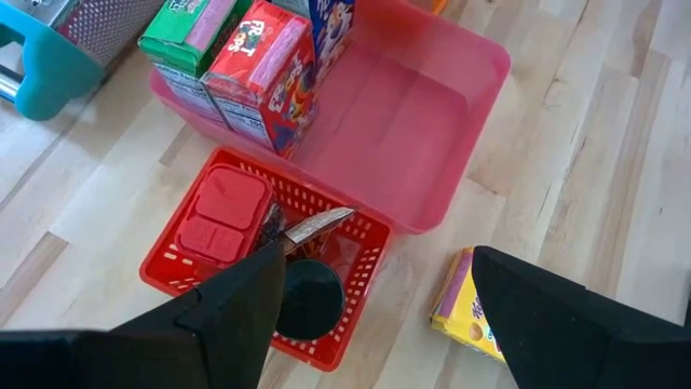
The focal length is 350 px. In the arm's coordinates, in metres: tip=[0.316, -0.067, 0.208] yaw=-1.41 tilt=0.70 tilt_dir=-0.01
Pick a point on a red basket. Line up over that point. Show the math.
Red basket: pixel (356, 231)
Spot straight below the gripper: (344, 285)
Gap right in the image ≈ 0.021 m
Gap up in the image ≈ 0.052 m
Image right, in the arm's axes = (cos(yaw), sin(yaw)) = (cos(-1.41), sin(-1.41)) = (0.160, -0.987)
Image up, in the arm's axes = (-sin(yaw), cos(yaw)) = (0.987, 0.160)
Move = gap right × image right + gap up × image up = 0.021 × (0.160, -0.987) + 0.052 × (0.987, 0.160) = (0.055, -0.012) m
Goal = tip + move = (0.316, -0.067) + (0.055, -0.012) = (0.371, -0.079) m
Distance to move = √(0.055² + (-0.012)²) = 0.056 m
Lined up before the move (within 0.02 m)? 0.056 ≥ 0.02, so no
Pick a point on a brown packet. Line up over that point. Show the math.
Brown packet: pixel (314, 226)
Spot straight below the gripper: (344, 285)
Gap right in the image ≈ -0.018 m
Gap up in the image ≈ 0.035 m
Image right, in the arm's axes = (cos(yaw), sin(yaw)) = (cos(-1.41), sin(-1.41)) = (0.160, -0.987)
Image up, in the arm's axes = (-sin(yaw), cos(yaw)) = (0.987, 0.160)
Move = gap right × image right + gap up × image up = -0.018 × (0.160, -0.987) + 0.035 × (0.987, 0.160) = (0.032, 0.023) m
Goal = tip + move = (0.316, -0.067) + (0.032, 0.023) = (0.348, -0.044) m
Distance to move = √(0.032² + 0.023²) = 0.039 m
Lined up before the move (within 0.02 m)? 0.039 ≥ 0.02, so no
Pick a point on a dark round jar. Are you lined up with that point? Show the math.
Dark round jar: pixel (308, 297)
Spot straight below the gripper: (344, 285)
Gap right in the image ≈ -0.019 m
Gap up in the image ≈ -0.007 m
Image right, in the arm's axes = (cos(yaw), sin(yaw)) = (cos(-1.41), sin(-1.41)) = (0.160, -0.987)
Image up, in the arm's axes = (-sin(yaw), cos(yaw)) = (0.987, 0.160)
Move = gap right × image right + gap up × image up = -0.019 × (0.160, -0.987) + (-0.007) × (0.987, 0.160) = (-0.010, 0.018) m
Goal = tip + move = (0.316, -0.067) + (-0.010, 0.018) = (0.306, -0.049) m
Distance to move = √((-0.010)² + 0.018²) = 0.021 m
Lined up (within 0.02 m)? 0.021 ≥ 0.02, so no
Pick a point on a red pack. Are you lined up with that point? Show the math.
Red pack: pixel (221, 214)
Spot straight below the gripper: (344, 285)
Gap right in the image ≈ -0.077 m
Gap up in the image ≈ 0.046 m
Image right, in the arm's axes = (cos(yaw), sin(yaw)) = (cos(-1.41), sin(-1.41)) = (0.160, -0.987)
Image up, in the arm's axes = (-sin(yaw), cos(yaw)) = (0.987, 0.160)
Move = gap right × image right + gap up × image up = -0.077 × (0.160, -0.987) + 0.046 × (0.987, 0.160) = (0.033, 0.083) m
Goal = tip + move = (0.316, -0.067) + (0.033, 0.083) = (0.349, 0.016) m
Distance to move = √(0.033² + 0.083²) = 0.089 m
Lined up (within 0.02 m)? 0.089 ≥ 0.02, so no
